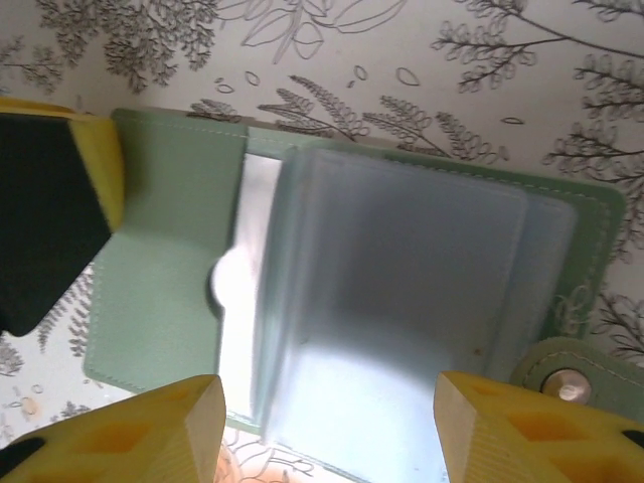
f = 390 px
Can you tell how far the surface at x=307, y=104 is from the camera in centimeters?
11.6cm.
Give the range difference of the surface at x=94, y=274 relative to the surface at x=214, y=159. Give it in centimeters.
2.9cm.
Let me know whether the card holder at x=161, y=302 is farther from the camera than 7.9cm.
Yes.
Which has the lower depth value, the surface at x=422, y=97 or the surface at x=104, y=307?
The surface at x=422, y=97.
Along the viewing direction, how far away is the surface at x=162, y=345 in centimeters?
15.2cm.
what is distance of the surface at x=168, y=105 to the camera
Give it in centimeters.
13.3cm.
